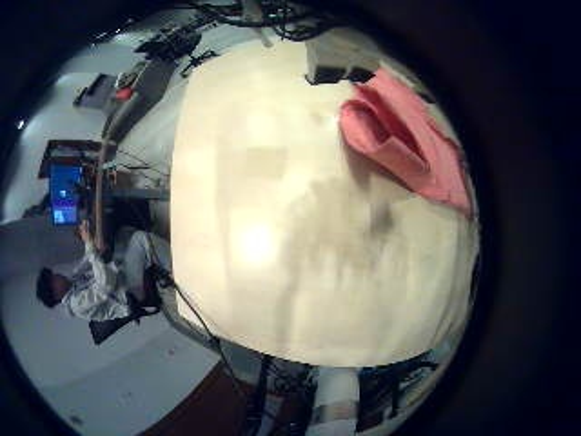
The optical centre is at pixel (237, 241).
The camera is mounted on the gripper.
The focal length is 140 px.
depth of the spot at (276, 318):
206 millimetres
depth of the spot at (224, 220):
226 millimetres
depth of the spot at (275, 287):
201 millimetres
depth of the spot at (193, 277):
282 millimetres
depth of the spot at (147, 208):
1607 millimetres
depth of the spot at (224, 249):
234 millimetres
